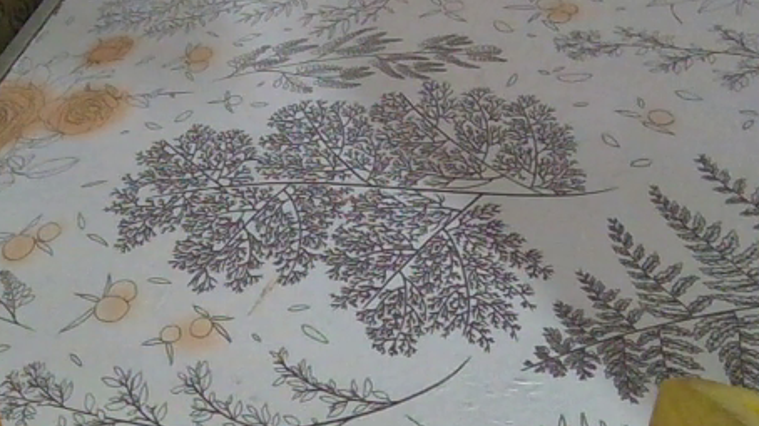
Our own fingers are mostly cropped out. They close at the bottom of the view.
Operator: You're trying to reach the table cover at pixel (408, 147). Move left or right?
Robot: Right.
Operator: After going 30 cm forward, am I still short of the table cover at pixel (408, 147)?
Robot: No.
